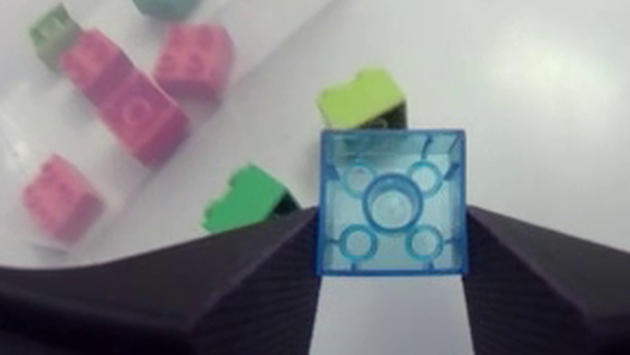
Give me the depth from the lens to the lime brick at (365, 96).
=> 8in
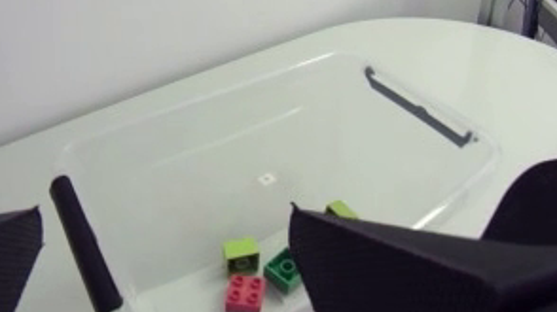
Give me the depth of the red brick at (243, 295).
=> 14in
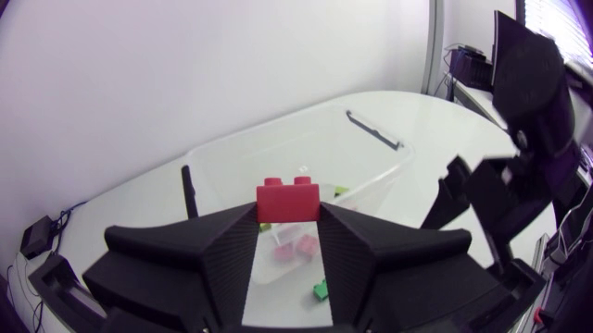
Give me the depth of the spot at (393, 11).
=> 30in
